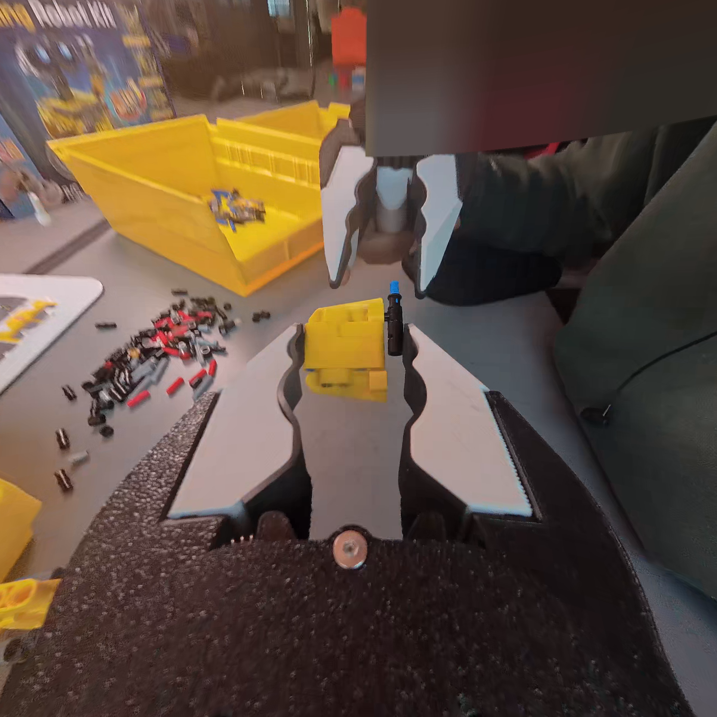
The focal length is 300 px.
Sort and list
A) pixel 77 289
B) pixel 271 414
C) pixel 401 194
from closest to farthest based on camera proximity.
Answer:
pixel 271 414 → pixel 401 194 → pixel 77 289

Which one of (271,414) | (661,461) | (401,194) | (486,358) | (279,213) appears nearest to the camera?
(271,414)

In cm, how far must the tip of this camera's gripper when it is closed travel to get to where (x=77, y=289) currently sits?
35.6

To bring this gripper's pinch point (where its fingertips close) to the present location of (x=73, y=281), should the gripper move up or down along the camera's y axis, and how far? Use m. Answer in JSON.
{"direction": "up", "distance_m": 0.071}

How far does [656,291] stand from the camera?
19.3 centimetres

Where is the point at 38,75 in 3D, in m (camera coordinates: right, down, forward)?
(-0.431, -0.381, 0.405)

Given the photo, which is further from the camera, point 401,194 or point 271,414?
point 401,194

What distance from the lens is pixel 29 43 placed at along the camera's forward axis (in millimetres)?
389

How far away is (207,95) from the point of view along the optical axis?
2.505 ft

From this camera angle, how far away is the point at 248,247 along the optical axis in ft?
1.304

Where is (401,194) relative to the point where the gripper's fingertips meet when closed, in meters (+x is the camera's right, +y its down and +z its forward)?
(0.031, -0.105, 0.066)

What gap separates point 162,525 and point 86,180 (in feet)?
1.570

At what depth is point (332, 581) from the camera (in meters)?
0.048

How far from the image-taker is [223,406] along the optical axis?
87mm

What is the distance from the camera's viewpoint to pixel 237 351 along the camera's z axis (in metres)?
0.276

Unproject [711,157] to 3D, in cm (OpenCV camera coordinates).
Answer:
(20.8, -11.8, 17.7)

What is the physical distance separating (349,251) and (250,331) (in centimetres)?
16.5

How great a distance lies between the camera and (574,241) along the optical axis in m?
0.338

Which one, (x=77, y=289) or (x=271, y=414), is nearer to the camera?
(x=271, y=414)

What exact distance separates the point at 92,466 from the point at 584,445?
0.343 meters

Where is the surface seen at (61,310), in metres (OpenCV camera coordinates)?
(-0.299, -0.048, 0.303)

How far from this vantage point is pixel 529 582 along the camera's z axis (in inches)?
1.90

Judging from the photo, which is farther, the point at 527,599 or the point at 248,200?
the point at 248,200

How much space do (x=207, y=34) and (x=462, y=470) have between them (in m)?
1.132

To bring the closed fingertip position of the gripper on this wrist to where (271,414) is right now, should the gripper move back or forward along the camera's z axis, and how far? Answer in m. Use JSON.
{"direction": "back", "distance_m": 0.068}

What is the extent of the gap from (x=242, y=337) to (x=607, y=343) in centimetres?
30.2

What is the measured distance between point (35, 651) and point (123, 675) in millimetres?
148
